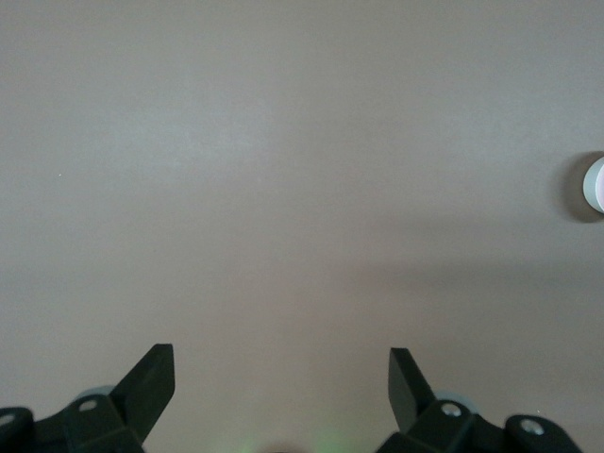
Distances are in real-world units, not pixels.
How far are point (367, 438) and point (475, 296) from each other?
327 mm

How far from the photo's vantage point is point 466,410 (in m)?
0.105

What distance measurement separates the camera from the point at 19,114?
61.1cm

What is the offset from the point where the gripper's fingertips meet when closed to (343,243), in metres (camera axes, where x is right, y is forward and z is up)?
(0.077, 0.463, 0.039)

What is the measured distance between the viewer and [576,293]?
0.627 m

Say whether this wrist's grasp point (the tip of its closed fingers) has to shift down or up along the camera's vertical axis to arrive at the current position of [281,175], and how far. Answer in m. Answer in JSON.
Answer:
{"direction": "up", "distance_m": 0.155}

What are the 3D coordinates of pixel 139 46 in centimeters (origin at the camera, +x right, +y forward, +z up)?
(-27.1, 59.3, 30.1)

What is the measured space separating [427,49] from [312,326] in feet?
1.637

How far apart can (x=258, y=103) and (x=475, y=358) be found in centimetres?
58.1

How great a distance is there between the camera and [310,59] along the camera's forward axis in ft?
1.935

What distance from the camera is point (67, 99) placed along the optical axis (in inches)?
23.87

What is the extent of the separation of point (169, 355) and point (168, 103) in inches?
21.77

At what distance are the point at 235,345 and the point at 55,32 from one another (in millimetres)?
605

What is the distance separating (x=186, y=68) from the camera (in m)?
0.596

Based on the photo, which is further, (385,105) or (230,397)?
(230,397)

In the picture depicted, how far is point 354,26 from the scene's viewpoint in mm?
582

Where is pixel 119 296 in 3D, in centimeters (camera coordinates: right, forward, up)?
(-33.1, 64.9, -11.8)

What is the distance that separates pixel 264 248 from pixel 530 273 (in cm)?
46.1

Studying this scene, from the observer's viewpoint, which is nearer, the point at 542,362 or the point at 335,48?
the point at 335,48

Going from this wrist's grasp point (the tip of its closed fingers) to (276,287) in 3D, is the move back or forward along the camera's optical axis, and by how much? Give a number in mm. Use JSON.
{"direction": "forward", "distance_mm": 476}

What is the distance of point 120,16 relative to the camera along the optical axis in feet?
1.927

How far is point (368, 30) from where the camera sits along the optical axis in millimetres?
582

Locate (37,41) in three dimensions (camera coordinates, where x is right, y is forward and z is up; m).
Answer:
(-0.439, 0.595, 0.309)

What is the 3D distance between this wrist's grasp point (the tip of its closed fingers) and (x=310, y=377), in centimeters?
53.6
